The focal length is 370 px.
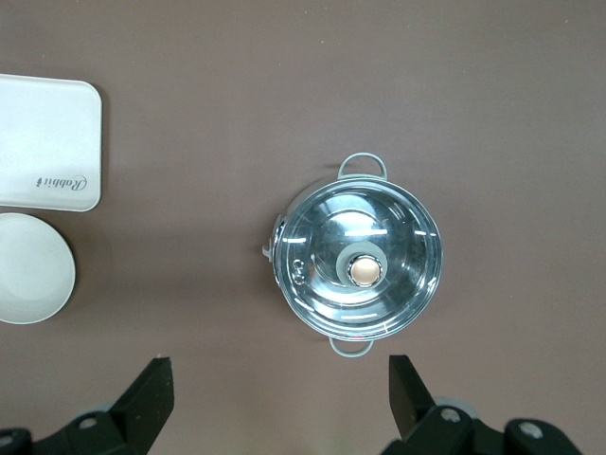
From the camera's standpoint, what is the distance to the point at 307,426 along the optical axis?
70.3cm

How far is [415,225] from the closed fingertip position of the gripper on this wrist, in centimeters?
43.4

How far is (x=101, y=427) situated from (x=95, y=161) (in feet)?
2.10

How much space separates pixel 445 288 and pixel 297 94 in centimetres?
43.7

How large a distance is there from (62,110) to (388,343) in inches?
27.95

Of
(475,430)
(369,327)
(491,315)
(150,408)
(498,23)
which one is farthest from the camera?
(491,315)

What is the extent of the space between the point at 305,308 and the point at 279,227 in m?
0.13

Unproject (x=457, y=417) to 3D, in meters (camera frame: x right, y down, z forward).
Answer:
(0.043, 0.053, 0.102)

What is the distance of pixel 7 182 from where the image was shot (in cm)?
63.6

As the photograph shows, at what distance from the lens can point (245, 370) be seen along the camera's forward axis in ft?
2.25

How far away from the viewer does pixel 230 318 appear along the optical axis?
674 mm

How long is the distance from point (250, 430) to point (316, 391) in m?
0.15

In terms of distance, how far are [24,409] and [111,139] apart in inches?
21.24

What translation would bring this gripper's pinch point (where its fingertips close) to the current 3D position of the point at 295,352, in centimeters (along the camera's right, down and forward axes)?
(-0.7, 17.0, 52.0)

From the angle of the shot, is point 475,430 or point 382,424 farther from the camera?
point 382,424

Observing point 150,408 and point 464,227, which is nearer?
point 150,408

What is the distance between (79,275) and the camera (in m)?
0.66

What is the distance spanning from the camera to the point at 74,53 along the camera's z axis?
2.013ft

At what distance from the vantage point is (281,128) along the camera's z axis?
0.63 metres

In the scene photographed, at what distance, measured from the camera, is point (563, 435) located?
0.312 ft

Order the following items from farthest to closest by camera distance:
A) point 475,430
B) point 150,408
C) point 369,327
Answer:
point 369,327, point 150,408, point 475,430

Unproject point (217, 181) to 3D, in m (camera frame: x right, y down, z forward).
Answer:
(-0.154, -0.083, 0.643)

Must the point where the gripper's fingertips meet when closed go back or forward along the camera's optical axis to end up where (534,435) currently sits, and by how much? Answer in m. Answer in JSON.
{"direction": "back", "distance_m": 0.071}

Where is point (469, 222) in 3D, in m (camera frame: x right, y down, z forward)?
(0.295, -0.012, 0.657)

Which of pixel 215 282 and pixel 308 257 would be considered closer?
pixel 308 257

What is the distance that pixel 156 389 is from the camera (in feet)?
0.43

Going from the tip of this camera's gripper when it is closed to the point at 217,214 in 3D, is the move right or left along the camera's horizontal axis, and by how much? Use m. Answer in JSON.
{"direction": "left", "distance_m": 0.145}
